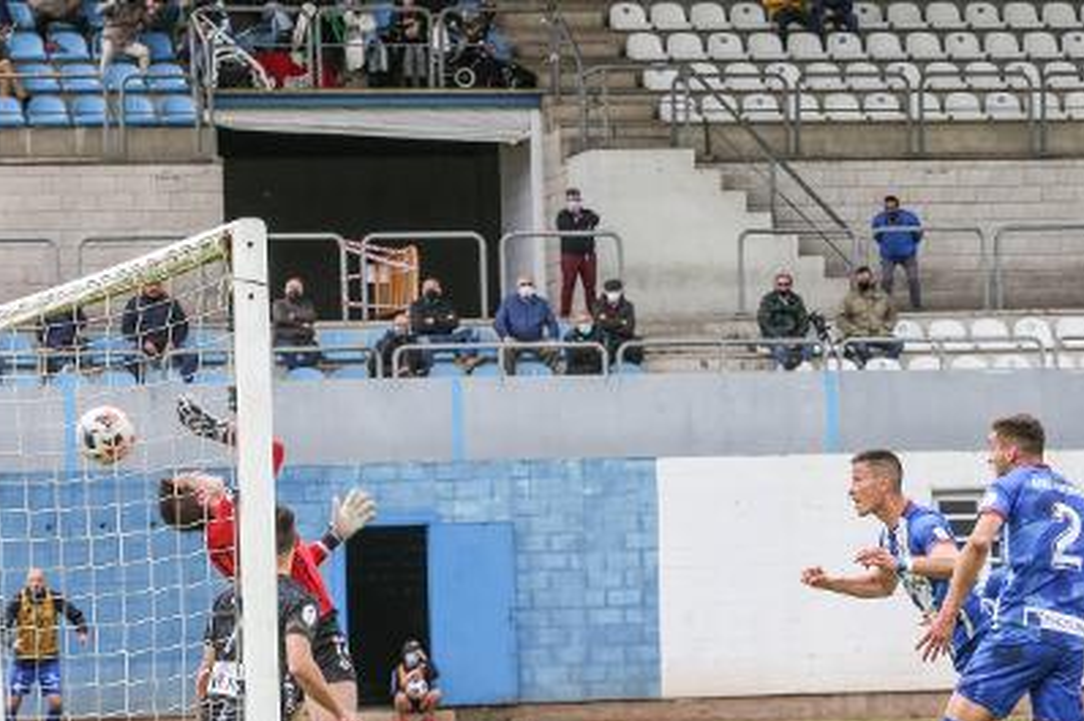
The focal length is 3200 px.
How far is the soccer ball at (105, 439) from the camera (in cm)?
1570.3
